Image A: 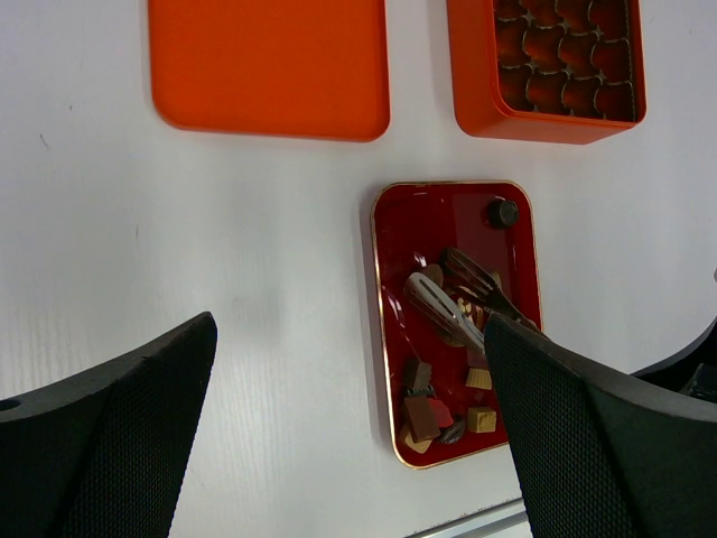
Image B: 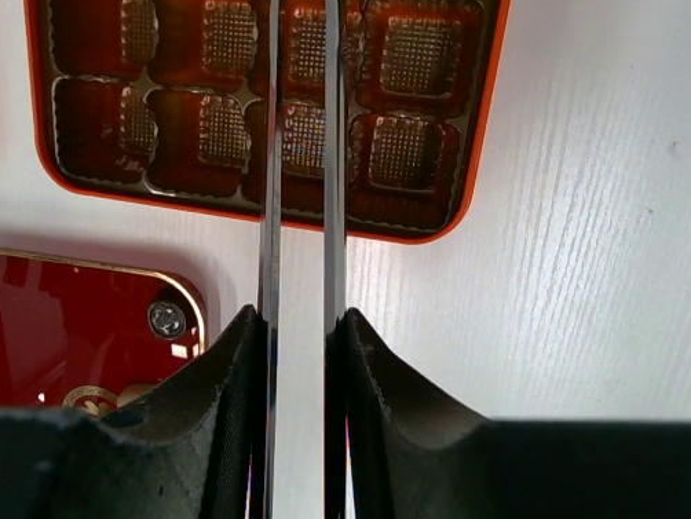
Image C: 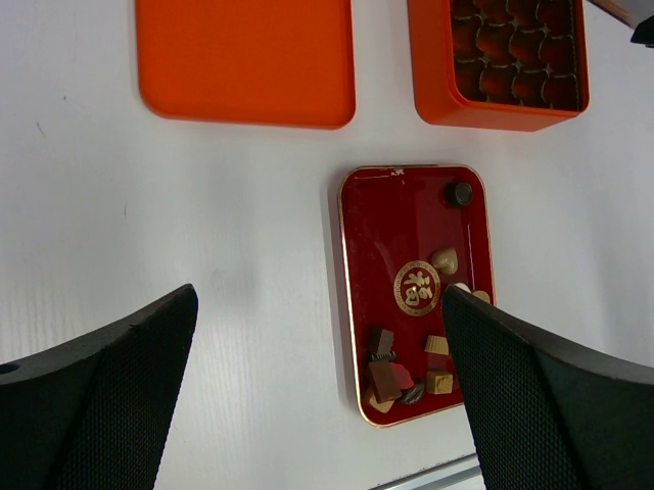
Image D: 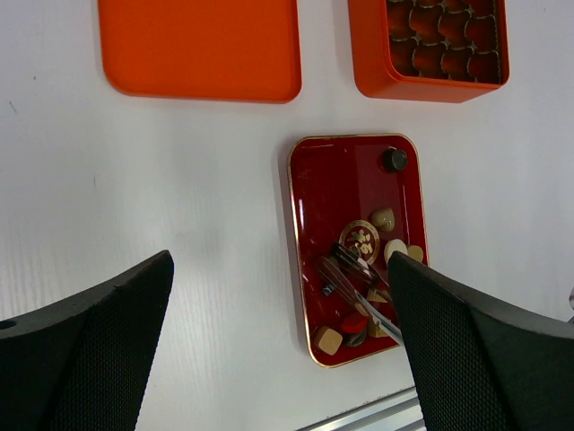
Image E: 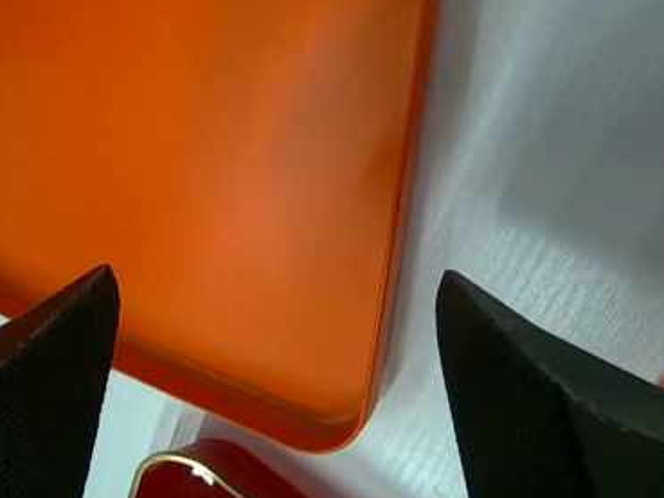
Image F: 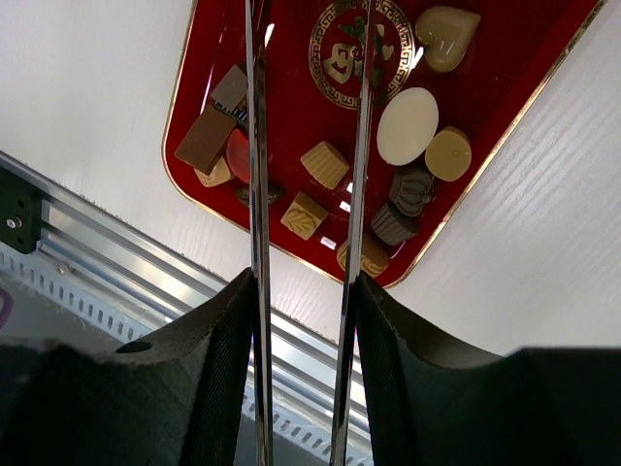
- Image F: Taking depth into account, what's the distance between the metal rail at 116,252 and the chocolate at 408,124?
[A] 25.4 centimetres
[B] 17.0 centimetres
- A
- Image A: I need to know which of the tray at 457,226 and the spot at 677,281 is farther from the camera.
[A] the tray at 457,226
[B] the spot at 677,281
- B
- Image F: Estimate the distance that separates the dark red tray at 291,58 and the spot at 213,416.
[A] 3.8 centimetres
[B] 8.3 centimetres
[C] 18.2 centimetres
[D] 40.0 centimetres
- C
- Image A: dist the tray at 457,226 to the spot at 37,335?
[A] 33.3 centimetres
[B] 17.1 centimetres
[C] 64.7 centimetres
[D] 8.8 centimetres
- A
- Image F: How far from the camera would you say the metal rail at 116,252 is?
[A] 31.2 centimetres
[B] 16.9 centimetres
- A
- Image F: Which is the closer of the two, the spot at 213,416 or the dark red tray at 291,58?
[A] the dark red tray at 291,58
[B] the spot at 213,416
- B
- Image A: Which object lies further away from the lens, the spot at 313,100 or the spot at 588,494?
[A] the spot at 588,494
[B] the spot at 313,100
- B
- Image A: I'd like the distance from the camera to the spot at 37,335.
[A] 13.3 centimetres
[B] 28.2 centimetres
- B
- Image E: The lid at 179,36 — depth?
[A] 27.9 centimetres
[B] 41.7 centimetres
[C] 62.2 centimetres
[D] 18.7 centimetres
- D
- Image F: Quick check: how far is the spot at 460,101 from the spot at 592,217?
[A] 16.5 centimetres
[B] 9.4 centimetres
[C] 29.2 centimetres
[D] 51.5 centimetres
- B
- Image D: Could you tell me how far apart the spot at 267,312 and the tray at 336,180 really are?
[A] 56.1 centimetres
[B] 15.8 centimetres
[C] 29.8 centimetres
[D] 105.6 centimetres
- B
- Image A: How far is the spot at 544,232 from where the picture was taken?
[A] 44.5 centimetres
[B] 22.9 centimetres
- A
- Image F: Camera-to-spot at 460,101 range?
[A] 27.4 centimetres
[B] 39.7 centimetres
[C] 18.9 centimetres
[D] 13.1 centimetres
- C
